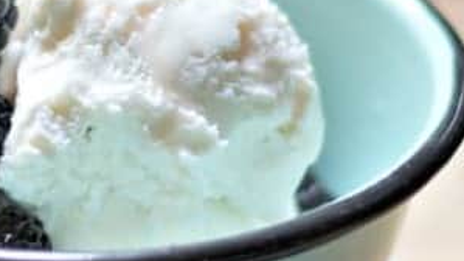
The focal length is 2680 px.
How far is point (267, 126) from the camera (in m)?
0.422
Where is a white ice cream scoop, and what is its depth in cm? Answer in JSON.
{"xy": [157, 103], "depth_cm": 41.4}
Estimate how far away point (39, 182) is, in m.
0.409
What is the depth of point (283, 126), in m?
0.424
